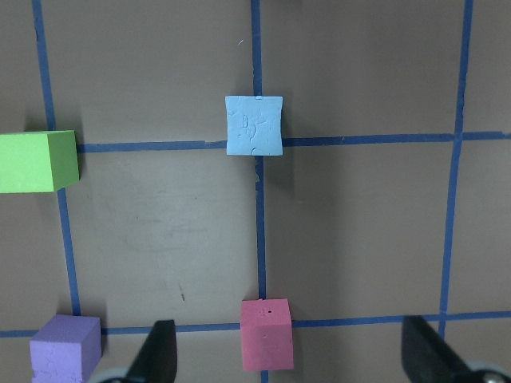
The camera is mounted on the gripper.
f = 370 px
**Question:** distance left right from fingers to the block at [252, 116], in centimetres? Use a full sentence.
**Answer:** The horizontal offset in the image from the tool tip to the block at [252, 116] is 1.9 cm to the left.

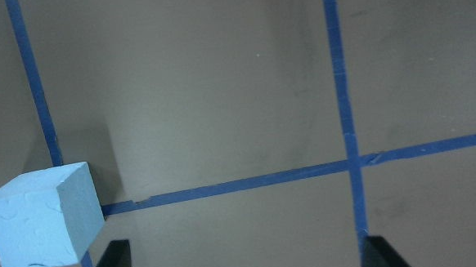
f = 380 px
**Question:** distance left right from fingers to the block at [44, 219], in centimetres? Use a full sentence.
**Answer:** The horizontal offset in the image from the tool tip to the block at [44, 219] is 13.4 cm to the left.

